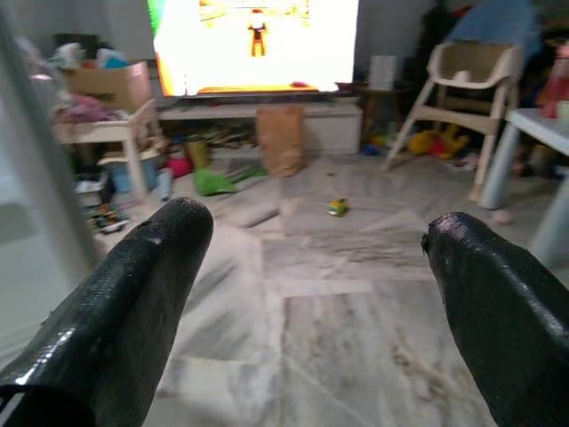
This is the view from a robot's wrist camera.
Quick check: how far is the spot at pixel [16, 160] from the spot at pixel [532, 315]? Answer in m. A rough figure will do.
0.60m

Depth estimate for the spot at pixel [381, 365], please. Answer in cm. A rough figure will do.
98cm

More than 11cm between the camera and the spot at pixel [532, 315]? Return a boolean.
False

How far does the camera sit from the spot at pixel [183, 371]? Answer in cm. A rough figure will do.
98cm

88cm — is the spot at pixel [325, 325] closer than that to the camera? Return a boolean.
False

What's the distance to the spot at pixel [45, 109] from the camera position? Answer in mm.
538mm

